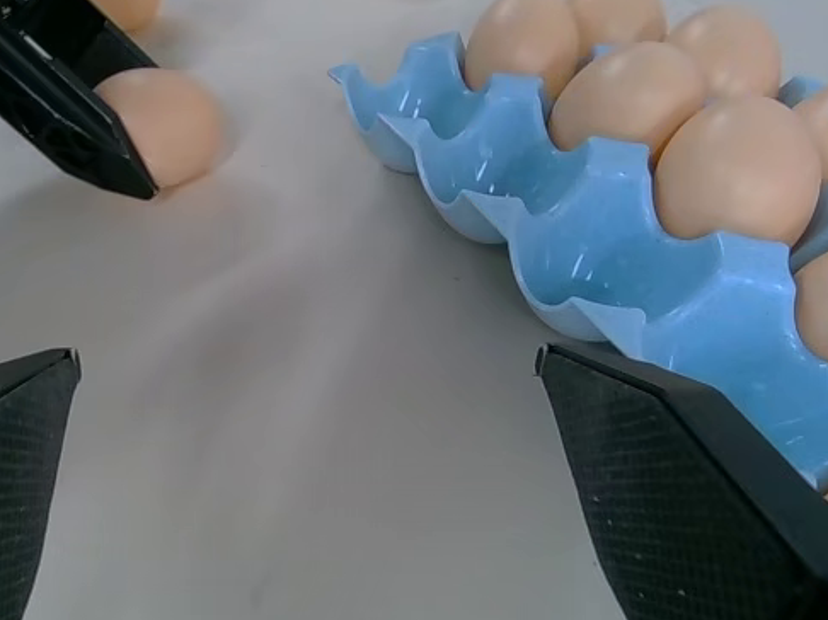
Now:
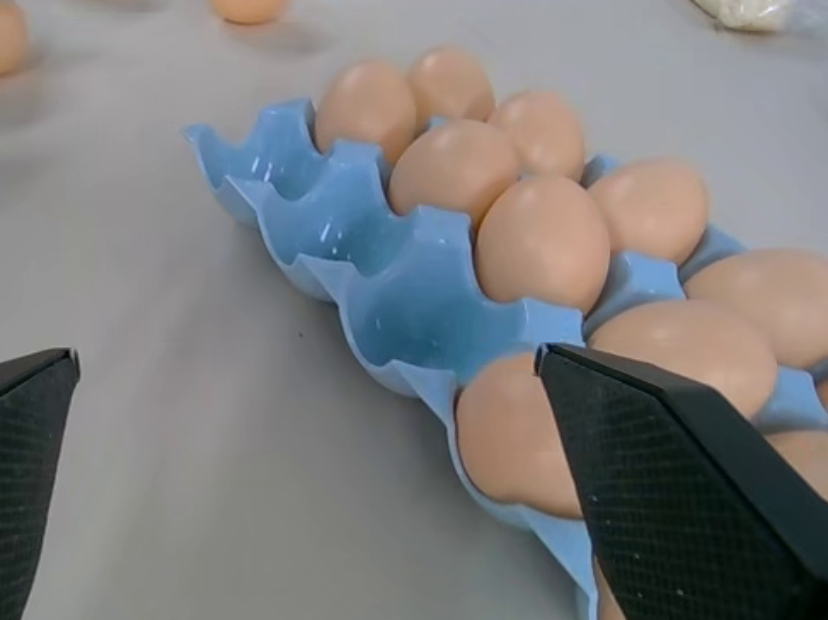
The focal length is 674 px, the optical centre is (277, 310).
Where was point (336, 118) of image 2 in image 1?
[489, 51]
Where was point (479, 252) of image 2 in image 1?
[660, 186]
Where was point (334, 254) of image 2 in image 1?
[494, 193]
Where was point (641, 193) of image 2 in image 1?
out of view
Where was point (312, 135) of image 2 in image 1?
[462, 71]
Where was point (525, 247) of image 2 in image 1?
[717, 177]
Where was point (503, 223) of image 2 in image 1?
[688, 153]
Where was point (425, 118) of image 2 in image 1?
[588, 47]
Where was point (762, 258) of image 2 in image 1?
out of view
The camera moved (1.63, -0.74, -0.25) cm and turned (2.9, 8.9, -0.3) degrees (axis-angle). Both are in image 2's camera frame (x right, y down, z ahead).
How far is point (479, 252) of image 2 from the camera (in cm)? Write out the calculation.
In image 1: (660, 186)
Lens distortion: small
Corrected for the turn = (660, 186) rotated by (-2.9, -8.9, 0.3) degrees = (530, 230)
Parallax in x = 530 - 479 = 51 px
Pixels from centre = 530 - 277 = 253 px
Depth = (focal length · move right - pixels from centre · move ahead) / parallax = (674 · 1.63 - 253 · (-0.25)) / 51 = (1098.62 - (-63.25)) / 51 = 1161.87 / 51 = 22.8 cm
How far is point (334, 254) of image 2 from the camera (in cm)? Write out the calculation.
In image 1: (494, 193)
Lens distortion: small
Corrected for the turn = (494, 193) rotated by (-2.9, -8.9, 0.3) degrees = (382, 232)
Parallax in x = 382 - 334 = 48 px
Pixels from centre = 382 - 277 = 105 px
Depth = (focal length · move right - pixels from centre · move ahead) / parallax = (674 · 1.63 - 105 · (-0.25)) / 48 = (1098.62 - (-26.25)) / 48 = 1124.87 / 48 = 23.4 cm
